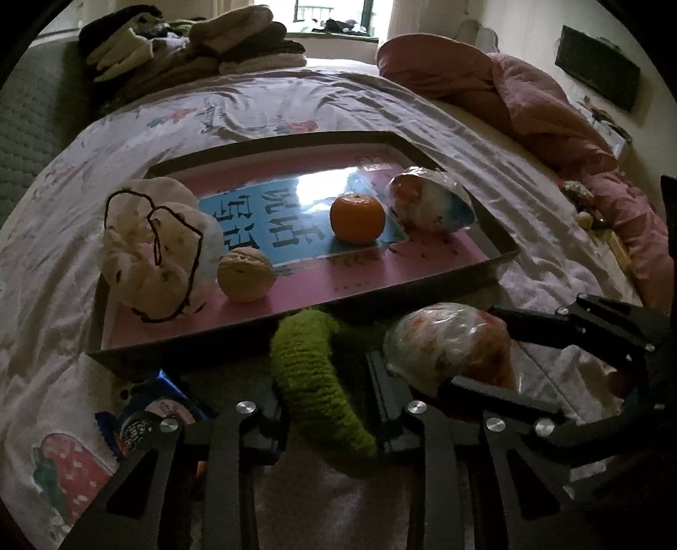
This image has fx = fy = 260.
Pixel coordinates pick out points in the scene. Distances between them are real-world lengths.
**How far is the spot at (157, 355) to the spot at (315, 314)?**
approximately 8.7 centimeters

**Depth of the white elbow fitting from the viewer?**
white elbow fitting not found

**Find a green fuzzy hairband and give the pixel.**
(322, 372)

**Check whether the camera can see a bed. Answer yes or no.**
yes

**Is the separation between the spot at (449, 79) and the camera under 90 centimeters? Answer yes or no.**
yes

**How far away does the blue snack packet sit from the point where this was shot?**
approximately 8.8 centimeters

